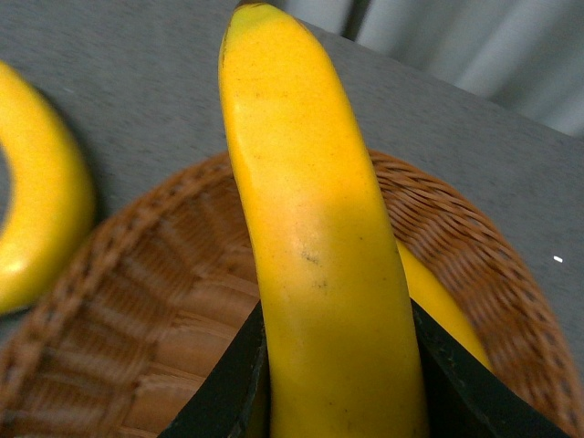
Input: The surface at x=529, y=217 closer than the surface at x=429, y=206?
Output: nope
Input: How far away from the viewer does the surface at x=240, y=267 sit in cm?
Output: ~23.6 cm
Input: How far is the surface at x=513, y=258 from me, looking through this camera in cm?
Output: ~21.2 cm
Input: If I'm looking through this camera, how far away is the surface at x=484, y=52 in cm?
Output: ~35.1 cm
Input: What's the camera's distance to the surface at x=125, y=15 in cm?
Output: ~33.6 cm
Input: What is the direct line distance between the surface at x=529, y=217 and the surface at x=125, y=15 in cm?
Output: ~40.9 cm
